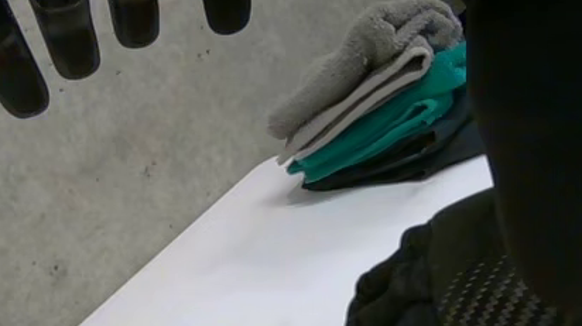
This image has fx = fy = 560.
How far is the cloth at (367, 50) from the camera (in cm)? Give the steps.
True span ~ 18.3 cm
Edge pixels: (292, 93), (446, 7)
Span in pixels = sqrt((446 - 292)**2 + (93 - 7)**2) = 176 px
Depth = focal length * true span / span in pixels = 560 * 18.3 / 176 = 58.2 cm
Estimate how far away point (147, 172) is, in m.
0.818
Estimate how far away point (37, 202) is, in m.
0.694
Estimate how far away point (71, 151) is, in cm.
73.3
